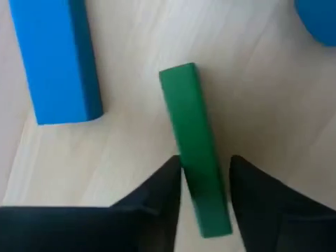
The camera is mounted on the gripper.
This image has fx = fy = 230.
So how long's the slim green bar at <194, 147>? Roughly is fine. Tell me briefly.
Maybe 3 inches.
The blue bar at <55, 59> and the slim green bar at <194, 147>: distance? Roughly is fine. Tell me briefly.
I'd say 3 inches.
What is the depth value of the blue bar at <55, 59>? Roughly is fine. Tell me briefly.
Estimated at 4 inches.
